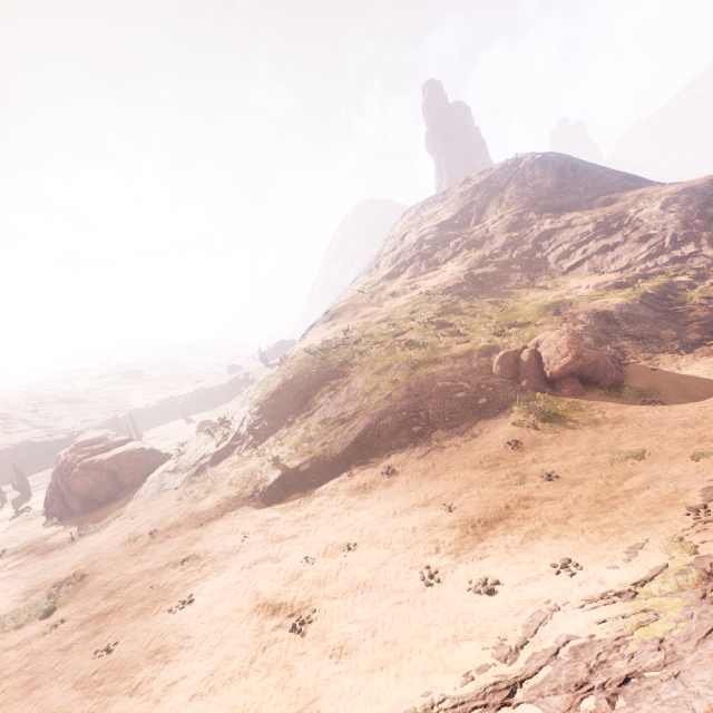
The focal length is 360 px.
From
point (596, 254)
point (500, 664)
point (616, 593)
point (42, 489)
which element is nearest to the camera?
point (500, 664)

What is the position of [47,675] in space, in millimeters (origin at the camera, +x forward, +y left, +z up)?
(10414, 9031, -9324)

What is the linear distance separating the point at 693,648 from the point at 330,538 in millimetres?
10225

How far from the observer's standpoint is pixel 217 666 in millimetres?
8898

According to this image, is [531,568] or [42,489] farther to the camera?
[42,489]

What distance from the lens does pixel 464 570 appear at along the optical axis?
948 cm

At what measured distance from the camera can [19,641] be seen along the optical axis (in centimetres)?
1254

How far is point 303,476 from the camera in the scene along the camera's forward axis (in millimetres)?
17469

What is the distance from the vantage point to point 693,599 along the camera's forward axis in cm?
563

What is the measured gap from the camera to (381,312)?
3241cm

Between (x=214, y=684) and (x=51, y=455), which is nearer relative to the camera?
(x=214, y=684)

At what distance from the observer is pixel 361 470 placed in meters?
17.0

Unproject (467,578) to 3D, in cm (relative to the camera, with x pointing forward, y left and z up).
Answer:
(921, -286, -574)

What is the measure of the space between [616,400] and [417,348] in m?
11.0

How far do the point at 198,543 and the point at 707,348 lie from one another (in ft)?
86.1

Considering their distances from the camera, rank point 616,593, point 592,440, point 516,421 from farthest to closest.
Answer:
point 516,421 > point 592,440 > point 616,593

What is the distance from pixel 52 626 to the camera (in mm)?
12727

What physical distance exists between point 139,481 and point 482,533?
24.5 metres

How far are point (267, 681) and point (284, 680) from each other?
1.41ft

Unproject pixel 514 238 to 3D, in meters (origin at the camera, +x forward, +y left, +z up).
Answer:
(37.81, -16.72, 12.47)

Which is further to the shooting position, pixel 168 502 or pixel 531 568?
pixel 168 502

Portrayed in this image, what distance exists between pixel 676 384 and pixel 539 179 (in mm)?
38503

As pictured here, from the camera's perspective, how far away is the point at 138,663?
9781 mm
